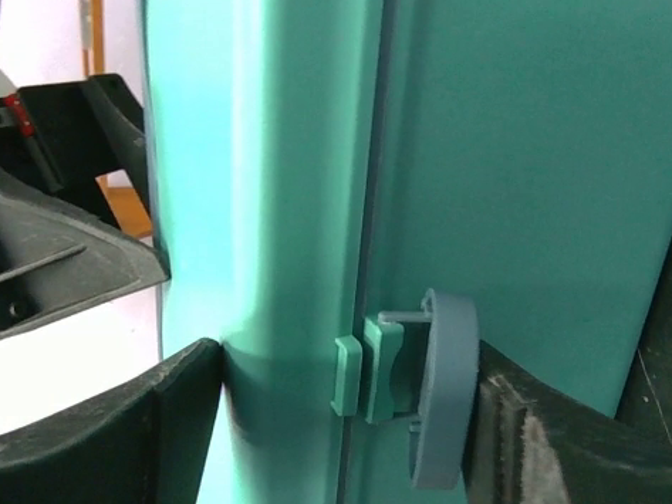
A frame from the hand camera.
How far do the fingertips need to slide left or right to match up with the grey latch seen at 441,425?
2.3 centimetres to the right
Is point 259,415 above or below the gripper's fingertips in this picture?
below
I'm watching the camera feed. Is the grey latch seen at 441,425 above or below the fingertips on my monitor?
below
